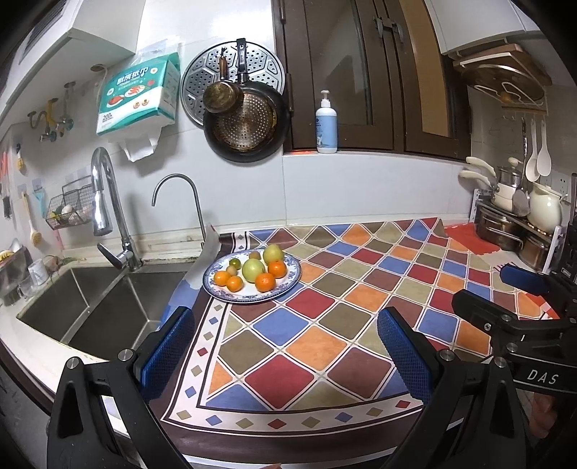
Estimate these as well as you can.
**Find the depth of pixel column 303, row 115.
[1] 96.7 cm
[2] 20.9 cm
[3] 34.8 cm
[4] 58.0 cm**
4

**camera to pixel column 320, row 90 distance pls
[1] 119.0 cm
[2] 55.6 cm**
2

**depth from camera for pixel column 376, row 378
[1] 36.3 cm
[2] 23.6 cm**
2

**What depth does the camera see pixel column 298, row 346 at?
[1] 94.8 cm
[2] 30.7 cm
[3] 53.9 cm**
2

**Range to pixel column 424, row 286?
[1] 21.6 cm
[2] 40.1 cm**
2

